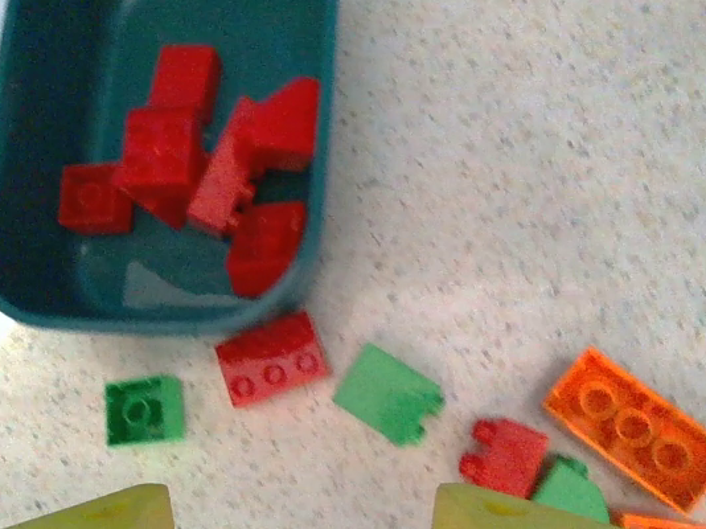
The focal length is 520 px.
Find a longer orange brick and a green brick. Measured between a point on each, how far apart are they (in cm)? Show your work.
Longer orange brick: at (633, 427), depth ≈ 20.4 cm
Green brick: at (385, 392), depth ≈ 23.1 cm
Gap across the image ≈ 9.6 cm
Depth gap = 23.1 - 20.4 = 2.7 cm
Distance = sqrt(gap across the image^2 + depth gap^2) = sqrt(9.6^2 + 2.7^2) = 10.0 cm
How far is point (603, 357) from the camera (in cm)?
20.6
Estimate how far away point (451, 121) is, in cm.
26.3
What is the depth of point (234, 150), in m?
0.242
